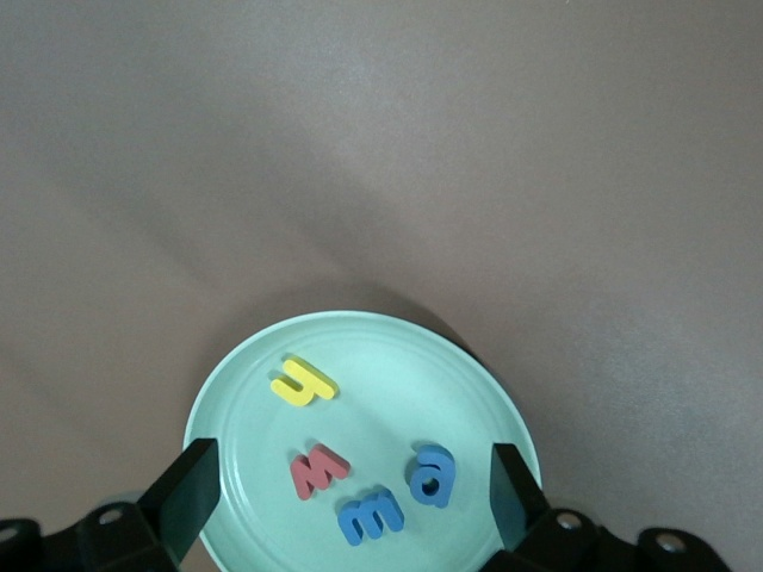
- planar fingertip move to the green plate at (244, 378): 2.8in left and 0.1in up
